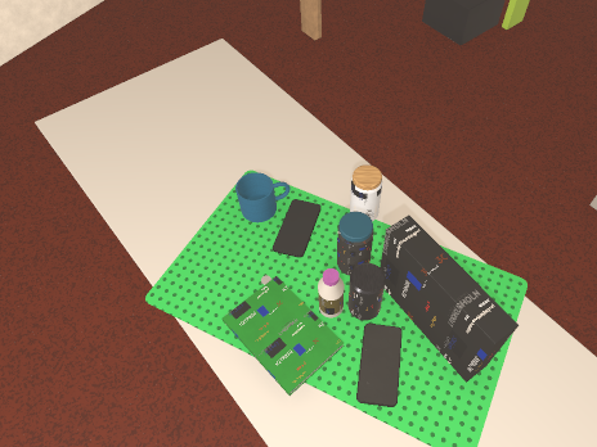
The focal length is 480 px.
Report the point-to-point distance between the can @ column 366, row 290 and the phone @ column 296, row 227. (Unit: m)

0.282

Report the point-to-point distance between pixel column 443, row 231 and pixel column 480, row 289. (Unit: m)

0.317

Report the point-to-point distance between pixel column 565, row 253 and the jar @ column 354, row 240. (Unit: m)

1.351

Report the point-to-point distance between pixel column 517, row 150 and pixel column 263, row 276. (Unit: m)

1.652

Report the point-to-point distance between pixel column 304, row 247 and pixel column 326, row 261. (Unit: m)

0.057

